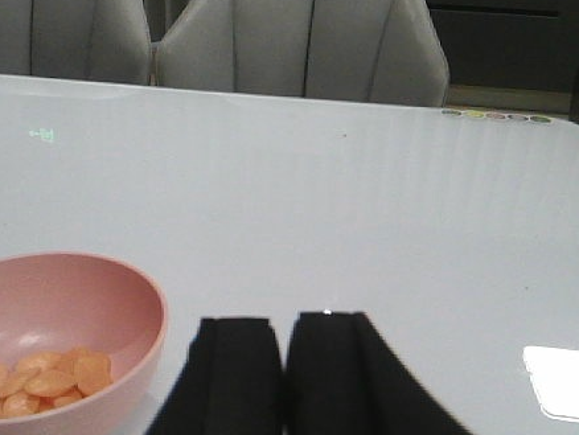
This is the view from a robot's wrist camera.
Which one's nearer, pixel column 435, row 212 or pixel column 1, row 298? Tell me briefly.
I'd say pixel column 1, row 298.
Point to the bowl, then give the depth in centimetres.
column 23, row 353, 37.2 cm
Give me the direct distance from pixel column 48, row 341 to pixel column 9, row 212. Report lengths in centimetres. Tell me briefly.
~20.3 cm
